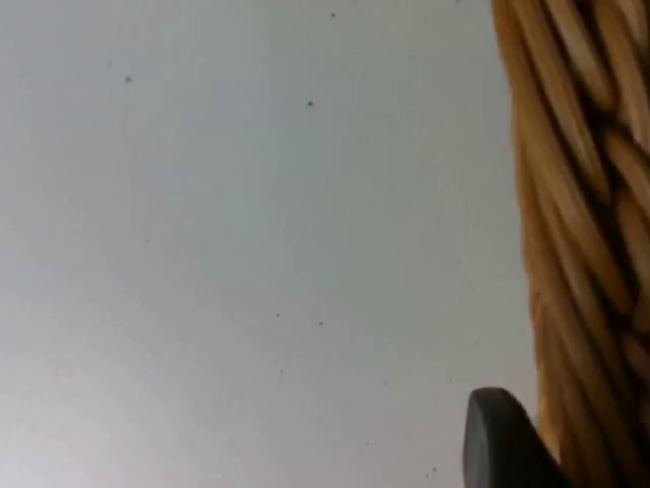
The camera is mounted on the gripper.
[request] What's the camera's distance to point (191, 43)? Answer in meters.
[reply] 0.173
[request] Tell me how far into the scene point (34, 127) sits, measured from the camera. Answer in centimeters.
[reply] 18.3
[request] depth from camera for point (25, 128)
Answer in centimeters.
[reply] 18.4
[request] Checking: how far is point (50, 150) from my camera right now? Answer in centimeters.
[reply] 18.4
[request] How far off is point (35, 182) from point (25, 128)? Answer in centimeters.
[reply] 1.6
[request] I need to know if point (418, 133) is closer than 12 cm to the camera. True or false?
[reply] False.
